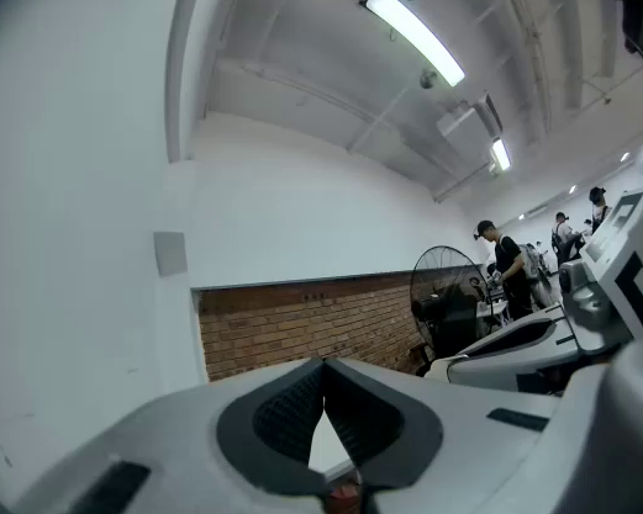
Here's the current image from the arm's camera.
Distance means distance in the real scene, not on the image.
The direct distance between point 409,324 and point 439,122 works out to 2.49 meters.
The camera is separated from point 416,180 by 3.25 meters.
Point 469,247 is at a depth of 3.61 meters.
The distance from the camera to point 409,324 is 1.80 meters.
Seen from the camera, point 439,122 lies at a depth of 1.84 meters.
